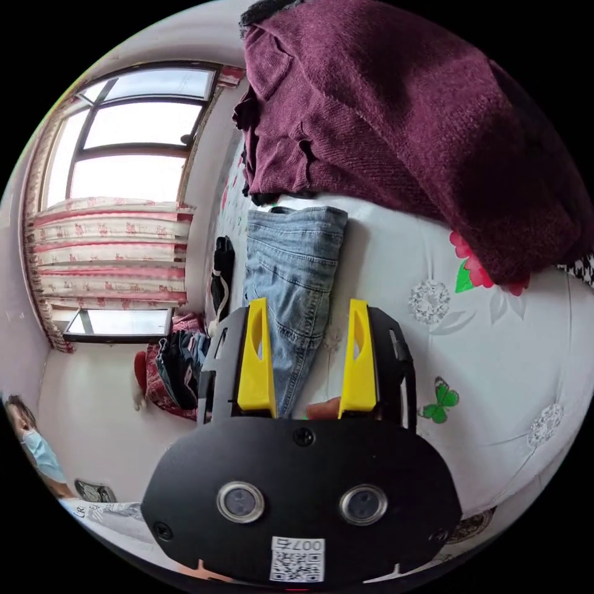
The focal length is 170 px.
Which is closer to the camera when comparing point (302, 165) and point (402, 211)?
point (402, 211)

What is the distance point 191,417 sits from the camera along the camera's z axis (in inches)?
67.26

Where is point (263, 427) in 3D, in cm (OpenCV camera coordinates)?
(-1.1, 4.0, 4.7)

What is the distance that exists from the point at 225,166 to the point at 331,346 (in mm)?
2148

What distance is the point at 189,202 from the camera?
5.159 ft

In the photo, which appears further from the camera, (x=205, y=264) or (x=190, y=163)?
(x=205, y=264)

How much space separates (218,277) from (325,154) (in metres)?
0.781

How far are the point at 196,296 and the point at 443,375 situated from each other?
278.7 centimetres

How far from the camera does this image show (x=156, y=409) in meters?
1.617

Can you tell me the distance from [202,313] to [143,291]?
99.9cm

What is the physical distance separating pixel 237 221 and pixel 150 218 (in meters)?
1.573

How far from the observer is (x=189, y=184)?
1.460 m

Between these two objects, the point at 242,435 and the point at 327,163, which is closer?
the point at 242,435

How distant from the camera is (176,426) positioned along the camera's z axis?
1598mm

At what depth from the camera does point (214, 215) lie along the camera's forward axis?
1.737m

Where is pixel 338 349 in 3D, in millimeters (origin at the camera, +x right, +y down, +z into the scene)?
(47, 52, 188)

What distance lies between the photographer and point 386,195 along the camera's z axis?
0.146 meters

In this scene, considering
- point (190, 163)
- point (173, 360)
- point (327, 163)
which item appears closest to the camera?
point (327, 163)

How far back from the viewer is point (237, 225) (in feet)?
2.609

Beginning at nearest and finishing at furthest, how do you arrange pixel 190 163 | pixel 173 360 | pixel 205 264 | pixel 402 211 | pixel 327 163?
pixel 402 211 < pixel 327 163 < pixel 173 360 < pixel 190 163 < pixel 205 264

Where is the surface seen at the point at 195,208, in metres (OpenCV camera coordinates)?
(-1.177, -1.104, 1.647)

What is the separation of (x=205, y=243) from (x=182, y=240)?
30.8 cm

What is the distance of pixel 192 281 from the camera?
2189 mm
